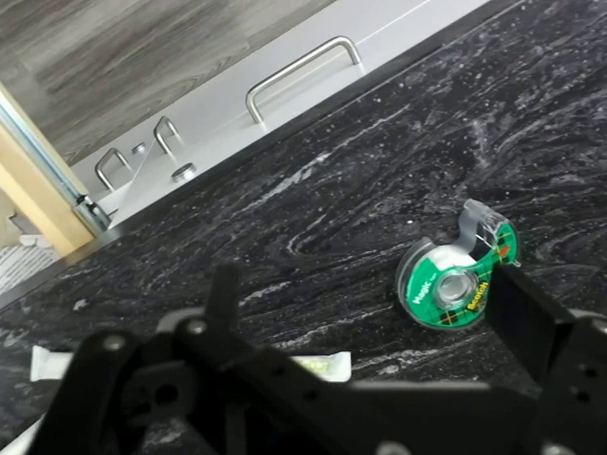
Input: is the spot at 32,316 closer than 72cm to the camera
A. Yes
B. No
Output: A. Yes
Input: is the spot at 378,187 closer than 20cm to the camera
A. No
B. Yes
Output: A. No
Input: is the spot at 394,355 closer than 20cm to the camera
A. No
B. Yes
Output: A. No
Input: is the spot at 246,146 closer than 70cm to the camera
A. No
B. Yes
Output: B. Yes
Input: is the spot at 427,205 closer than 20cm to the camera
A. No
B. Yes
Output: A. No
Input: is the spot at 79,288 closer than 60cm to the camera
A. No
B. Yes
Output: B. Yes
